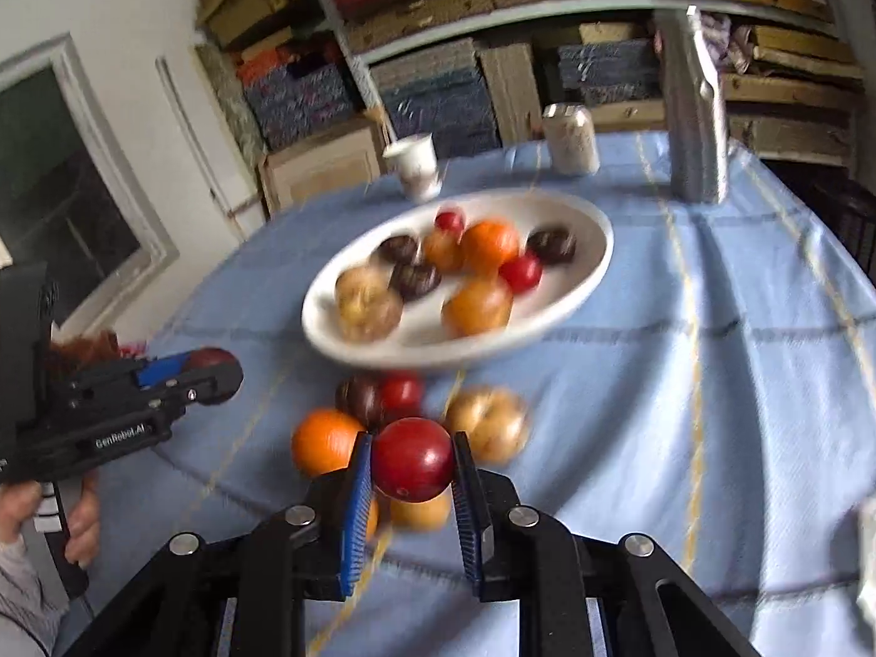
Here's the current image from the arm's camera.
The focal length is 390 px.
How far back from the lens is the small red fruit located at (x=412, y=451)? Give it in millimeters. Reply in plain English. It's about 105 mm away.
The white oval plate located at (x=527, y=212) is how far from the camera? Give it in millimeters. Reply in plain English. I'd say 350 mm.
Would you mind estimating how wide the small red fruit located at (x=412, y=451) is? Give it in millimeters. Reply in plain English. About 23 mm, judging by the image.
